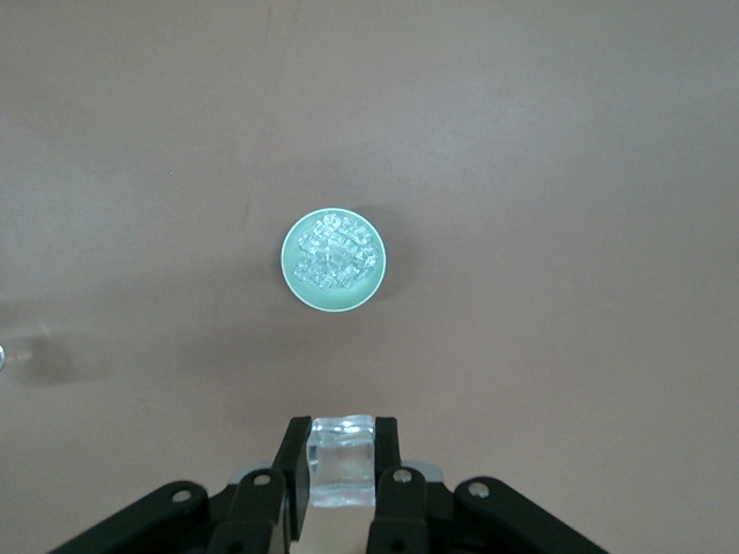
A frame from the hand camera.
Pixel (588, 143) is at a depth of 57.9 centimeters.
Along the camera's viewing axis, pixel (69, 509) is 71.3 centimeters out.
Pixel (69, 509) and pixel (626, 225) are 94.7 centimeters apart.
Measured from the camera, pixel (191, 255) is 62.7 centimeters away.
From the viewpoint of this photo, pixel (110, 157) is 60.3 centimeters away.
